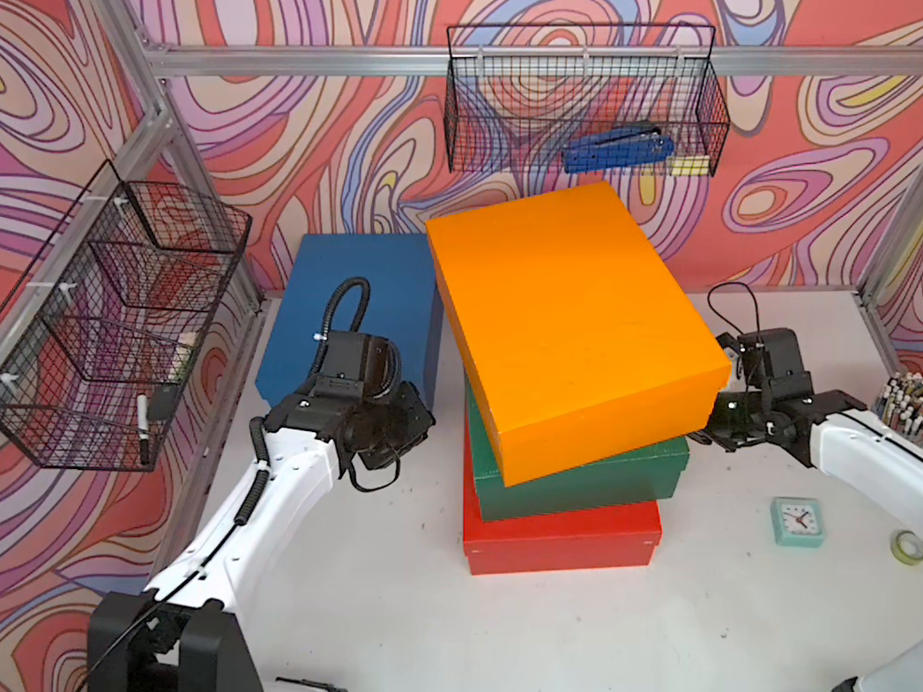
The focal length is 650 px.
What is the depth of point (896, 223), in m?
1.151
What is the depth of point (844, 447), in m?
0.599
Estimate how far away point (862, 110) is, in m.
0.997
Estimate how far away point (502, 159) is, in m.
1.060
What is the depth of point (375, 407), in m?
0.710
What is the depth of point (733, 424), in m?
0.770
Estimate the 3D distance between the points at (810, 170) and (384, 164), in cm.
69.8
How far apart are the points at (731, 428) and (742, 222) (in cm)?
52.7
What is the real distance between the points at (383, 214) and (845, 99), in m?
0.768
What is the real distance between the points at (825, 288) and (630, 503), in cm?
71.6
